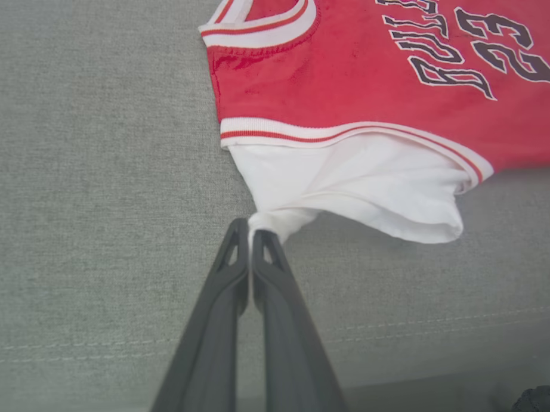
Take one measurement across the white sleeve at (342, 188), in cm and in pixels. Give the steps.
Real size ~ 12.1 cm
Edges: (248, 188), (460, 188)
Size in pixels = 460 - 248 = 212 px
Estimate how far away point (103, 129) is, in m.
0.169
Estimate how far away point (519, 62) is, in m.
0.243
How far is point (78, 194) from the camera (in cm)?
15.4
